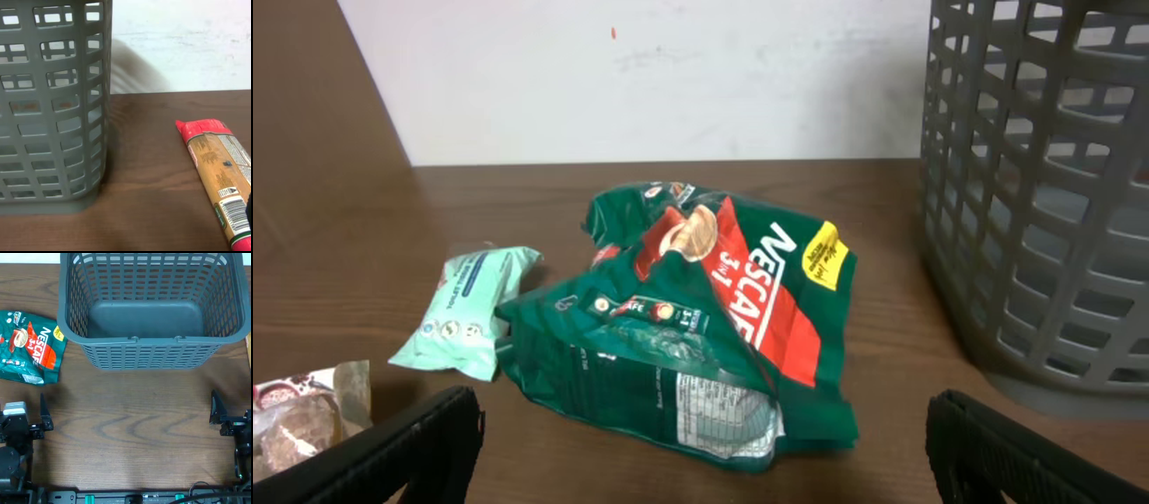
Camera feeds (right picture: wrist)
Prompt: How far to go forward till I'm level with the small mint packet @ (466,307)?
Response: Along the tool axis, the small mint packet @ (466,307) sits beyond the tool tip by 21.2 centimeters.

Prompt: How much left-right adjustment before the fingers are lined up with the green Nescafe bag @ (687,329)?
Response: The off-center distance of the green Nescafe bag @ (687,329) from the gripper centerline is 0.8 centimeters to the left.

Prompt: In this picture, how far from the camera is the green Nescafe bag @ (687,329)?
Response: The distance between the lens and the green Nescafe bag @ (687,329) is 23.8 centimeters.

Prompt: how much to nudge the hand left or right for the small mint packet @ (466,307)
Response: Taken left-right from the claw, the small mint packet @ (466,307) is located 17.6 centimeters to the left.

